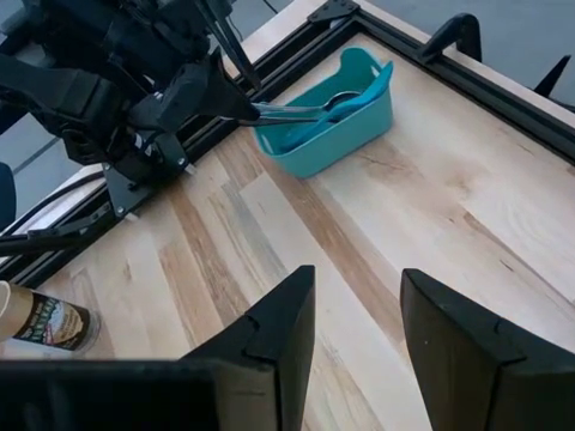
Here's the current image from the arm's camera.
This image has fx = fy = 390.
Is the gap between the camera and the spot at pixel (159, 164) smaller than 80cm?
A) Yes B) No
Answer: A
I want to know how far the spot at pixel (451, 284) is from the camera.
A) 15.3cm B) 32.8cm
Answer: B
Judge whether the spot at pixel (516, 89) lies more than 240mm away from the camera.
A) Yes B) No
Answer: A
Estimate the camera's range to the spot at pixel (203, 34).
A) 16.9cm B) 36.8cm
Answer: B
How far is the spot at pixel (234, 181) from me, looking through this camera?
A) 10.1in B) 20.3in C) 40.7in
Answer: B
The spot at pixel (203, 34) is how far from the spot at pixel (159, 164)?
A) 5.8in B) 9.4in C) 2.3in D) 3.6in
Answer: B
